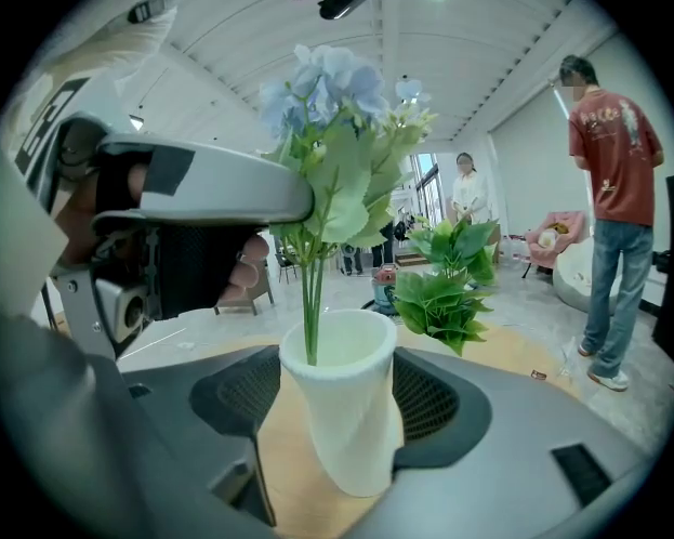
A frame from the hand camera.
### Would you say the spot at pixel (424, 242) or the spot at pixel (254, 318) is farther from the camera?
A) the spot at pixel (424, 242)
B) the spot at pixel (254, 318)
B) the spot at pixel (254, 318)

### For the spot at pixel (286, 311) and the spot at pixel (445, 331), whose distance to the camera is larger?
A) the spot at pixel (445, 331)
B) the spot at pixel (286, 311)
B) the spot at pixel (286, 311)

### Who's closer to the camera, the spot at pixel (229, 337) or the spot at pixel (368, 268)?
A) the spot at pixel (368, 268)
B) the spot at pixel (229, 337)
B) the spot at pixel (229, 337)

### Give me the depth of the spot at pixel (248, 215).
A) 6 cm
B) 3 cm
A) 6 cm

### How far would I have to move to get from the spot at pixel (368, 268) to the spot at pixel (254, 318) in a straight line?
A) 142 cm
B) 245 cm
B) 245 cm

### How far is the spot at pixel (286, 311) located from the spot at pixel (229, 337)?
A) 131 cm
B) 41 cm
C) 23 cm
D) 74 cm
D) 74 cm

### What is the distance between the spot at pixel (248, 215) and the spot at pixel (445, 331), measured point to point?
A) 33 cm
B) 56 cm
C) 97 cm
A) 33 cm

